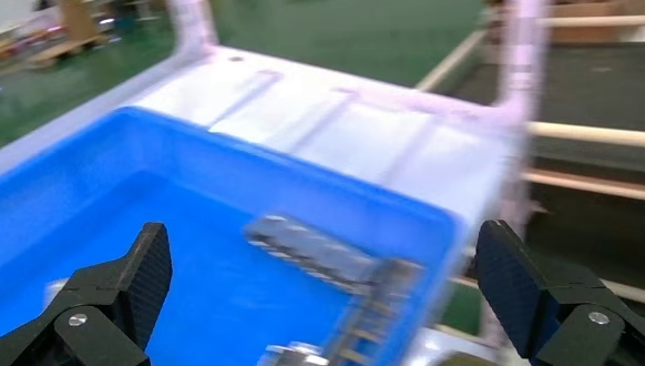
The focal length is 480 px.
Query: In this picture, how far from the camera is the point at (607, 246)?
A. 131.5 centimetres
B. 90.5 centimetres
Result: A
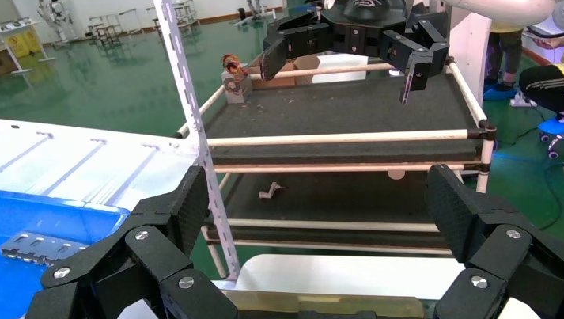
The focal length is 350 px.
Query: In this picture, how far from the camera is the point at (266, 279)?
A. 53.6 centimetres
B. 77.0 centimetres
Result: B
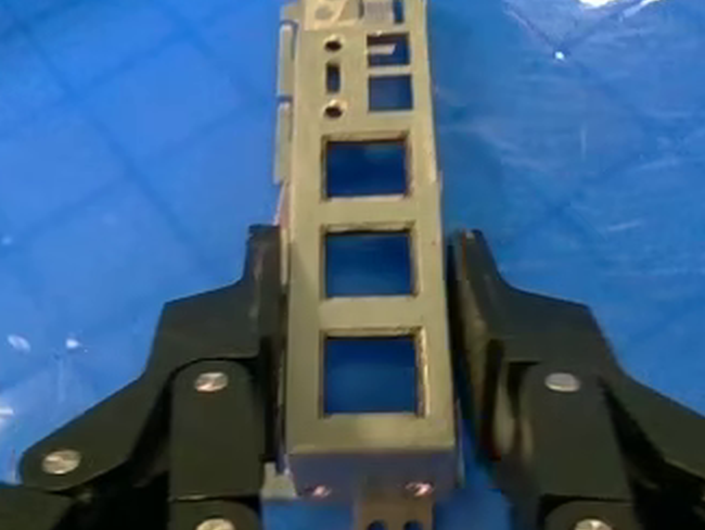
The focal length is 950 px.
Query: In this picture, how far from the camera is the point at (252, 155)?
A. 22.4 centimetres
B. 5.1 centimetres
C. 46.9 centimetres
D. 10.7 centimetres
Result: A
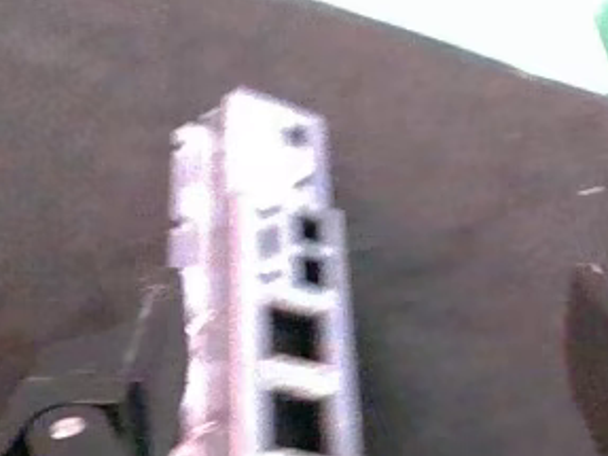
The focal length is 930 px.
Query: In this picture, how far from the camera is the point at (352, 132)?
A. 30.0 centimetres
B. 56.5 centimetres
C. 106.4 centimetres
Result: A
